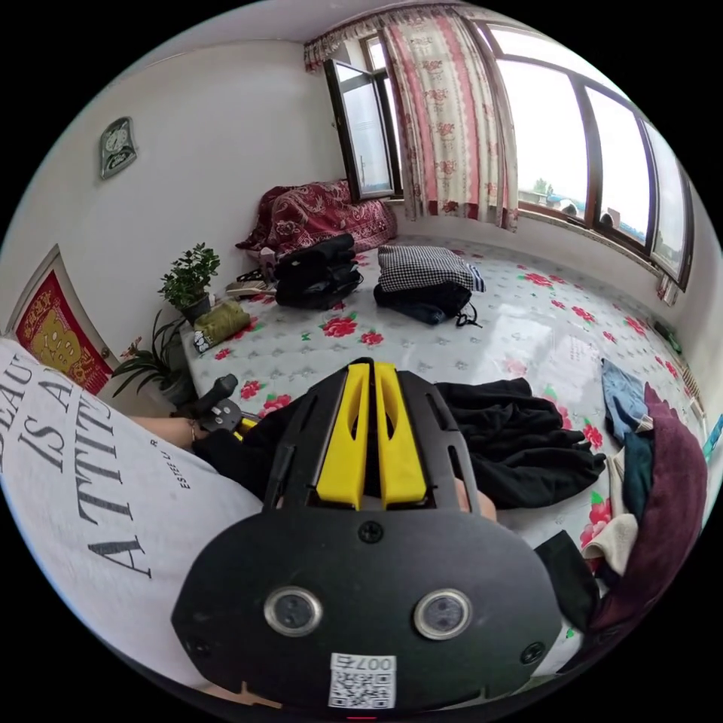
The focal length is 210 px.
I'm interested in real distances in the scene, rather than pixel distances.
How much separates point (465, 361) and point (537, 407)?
0.285 meters

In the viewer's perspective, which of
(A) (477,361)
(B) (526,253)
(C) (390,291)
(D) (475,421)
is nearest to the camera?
(D) (475,421)

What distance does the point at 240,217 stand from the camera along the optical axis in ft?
4.544

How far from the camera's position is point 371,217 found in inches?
68.52

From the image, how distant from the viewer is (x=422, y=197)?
1.518 meters

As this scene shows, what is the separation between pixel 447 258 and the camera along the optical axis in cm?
84.4

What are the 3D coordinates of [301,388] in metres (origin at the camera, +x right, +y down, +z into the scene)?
(-0.208, 0.072, 0.709)

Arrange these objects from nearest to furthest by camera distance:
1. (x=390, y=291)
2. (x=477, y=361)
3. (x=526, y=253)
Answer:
(x=477, y=361) → (x=390, y=291) → (x=526, y=253)

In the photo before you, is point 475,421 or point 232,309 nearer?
point 475,421

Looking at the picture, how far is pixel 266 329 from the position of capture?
101.1 cm

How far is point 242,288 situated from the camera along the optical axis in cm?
135.7

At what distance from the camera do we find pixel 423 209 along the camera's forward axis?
5.248 ft

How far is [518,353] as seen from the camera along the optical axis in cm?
66.8

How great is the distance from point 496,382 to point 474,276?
0.477 m

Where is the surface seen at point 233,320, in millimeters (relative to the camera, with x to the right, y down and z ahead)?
(-689, -254, 993)

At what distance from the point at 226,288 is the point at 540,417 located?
196.3cm

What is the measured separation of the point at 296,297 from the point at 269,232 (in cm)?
98.2

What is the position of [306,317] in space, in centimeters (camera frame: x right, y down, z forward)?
(-28.4, -25.7, 103.6)

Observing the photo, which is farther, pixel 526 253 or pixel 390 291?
pixel 526 253

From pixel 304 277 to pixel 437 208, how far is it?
152.6 cm

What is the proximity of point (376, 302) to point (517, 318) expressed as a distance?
70.5 cm

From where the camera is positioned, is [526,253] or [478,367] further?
[526,253]

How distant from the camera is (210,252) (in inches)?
39.42
